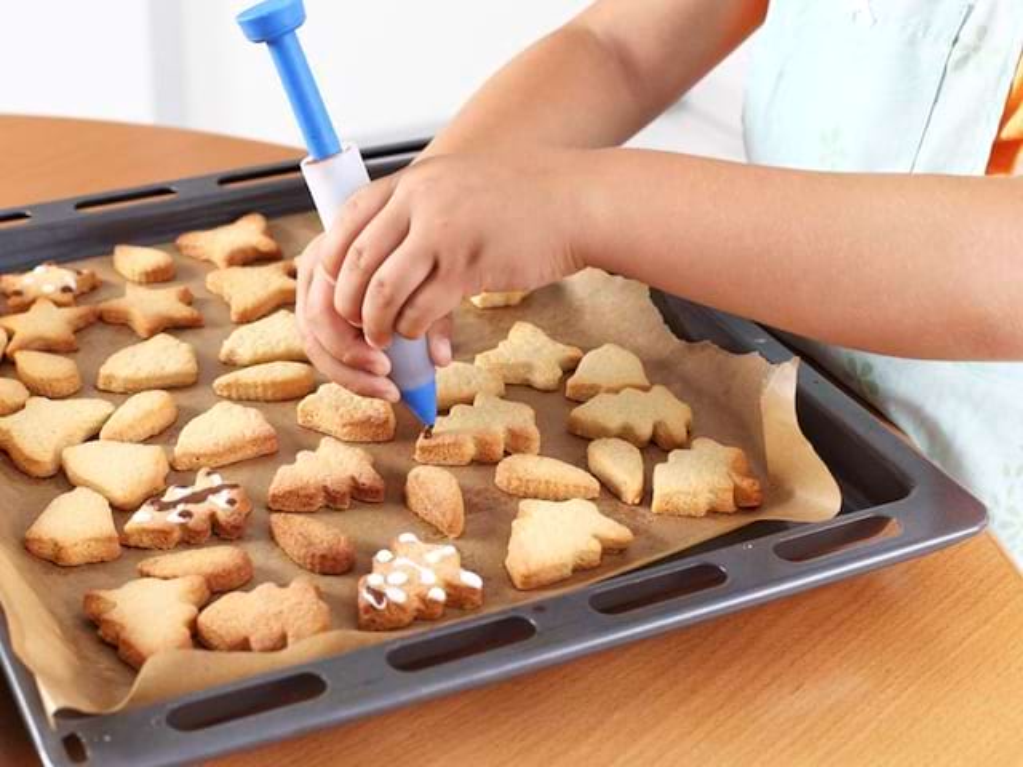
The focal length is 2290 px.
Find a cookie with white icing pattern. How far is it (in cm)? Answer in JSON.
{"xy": [414, 585], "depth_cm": 100.3}
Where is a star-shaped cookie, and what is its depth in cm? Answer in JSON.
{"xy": [152, 309], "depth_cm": 121.8}
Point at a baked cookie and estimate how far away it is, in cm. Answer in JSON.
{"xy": [264, 617], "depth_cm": 98.3}
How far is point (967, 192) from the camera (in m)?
1.066
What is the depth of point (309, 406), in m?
1.152
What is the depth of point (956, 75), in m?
1.242
